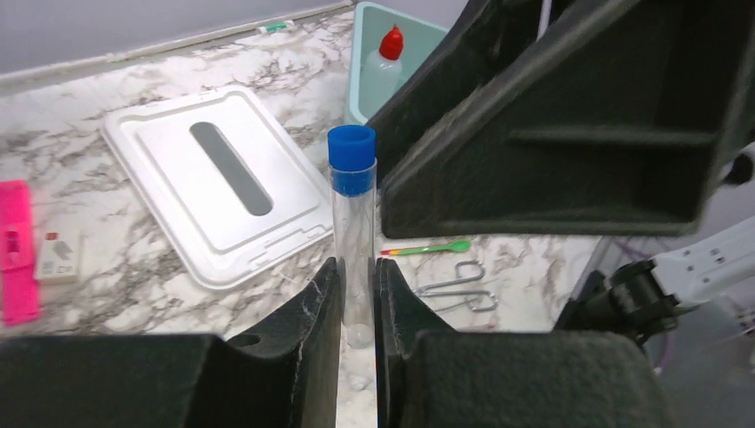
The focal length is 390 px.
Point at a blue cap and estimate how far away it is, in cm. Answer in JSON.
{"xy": [350, 137], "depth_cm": 10.2}
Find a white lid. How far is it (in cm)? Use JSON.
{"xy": [234, 191], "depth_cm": 48.5}
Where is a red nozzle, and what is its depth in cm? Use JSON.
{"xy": [392, 46], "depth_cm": 57.3}
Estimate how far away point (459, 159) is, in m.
0.084
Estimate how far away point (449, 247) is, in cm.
57.1
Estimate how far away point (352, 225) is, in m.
0.110
